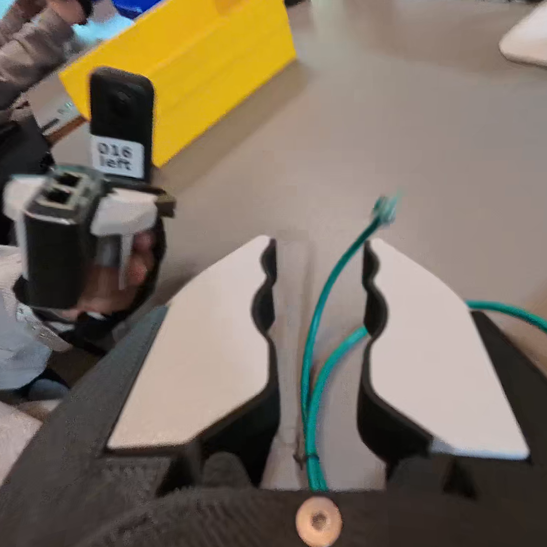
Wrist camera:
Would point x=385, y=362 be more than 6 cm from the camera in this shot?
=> Yes
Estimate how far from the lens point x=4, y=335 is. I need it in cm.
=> Approximately 36.2 cm.
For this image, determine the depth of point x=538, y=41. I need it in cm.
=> The camera is 35.2 cm from point x=538, y=41.
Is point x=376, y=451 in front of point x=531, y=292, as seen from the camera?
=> Yes
